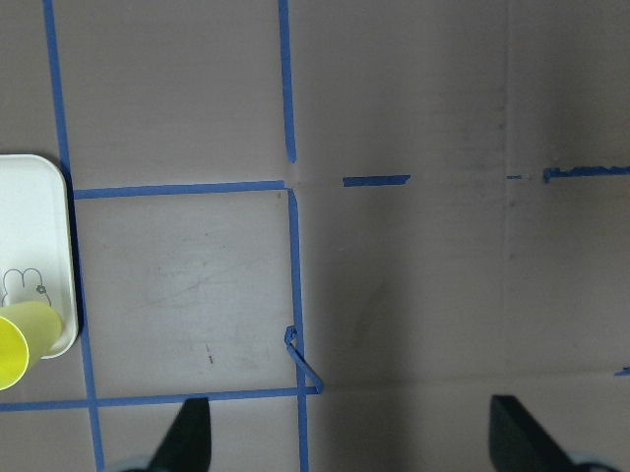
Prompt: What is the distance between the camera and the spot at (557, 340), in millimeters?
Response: 533 mm

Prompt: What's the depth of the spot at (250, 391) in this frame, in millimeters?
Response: 526 mm

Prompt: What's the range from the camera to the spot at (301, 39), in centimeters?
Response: 48 cm

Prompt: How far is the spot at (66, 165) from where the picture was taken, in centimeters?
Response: 48 cm

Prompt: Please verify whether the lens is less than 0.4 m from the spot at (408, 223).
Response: nope

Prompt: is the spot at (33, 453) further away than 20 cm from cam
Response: yep

